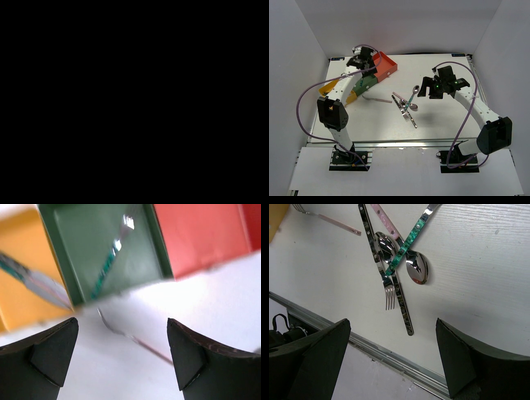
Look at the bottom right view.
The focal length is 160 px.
- How far is the dark-handled knife at pixel (401, 307) displaced sideways from the gripper fingers?
- From here, 0.9 cm to the right.
